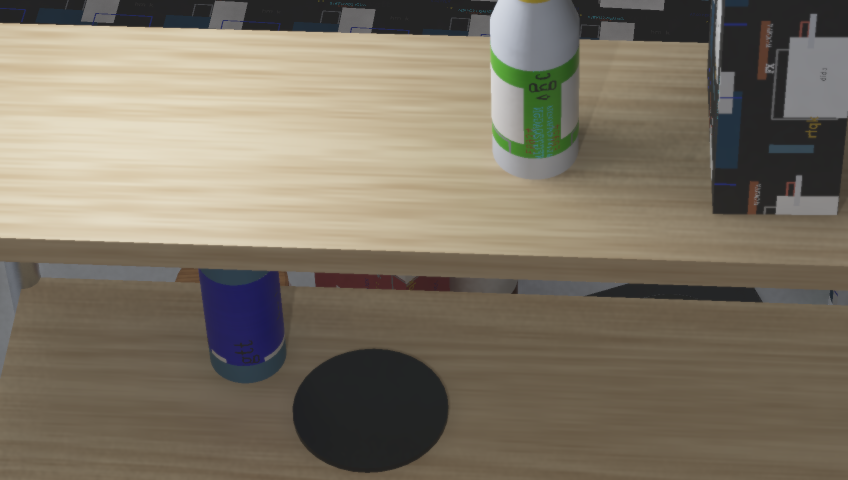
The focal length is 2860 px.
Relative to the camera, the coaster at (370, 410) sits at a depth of 5.3 feet.
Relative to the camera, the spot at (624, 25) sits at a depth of 11.3 feet.
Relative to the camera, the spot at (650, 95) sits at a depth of 4.9 feet.
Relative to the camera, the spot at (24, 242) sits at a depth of 4.7 feet.
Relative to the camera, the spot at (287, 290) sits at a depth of 5.5 feet.
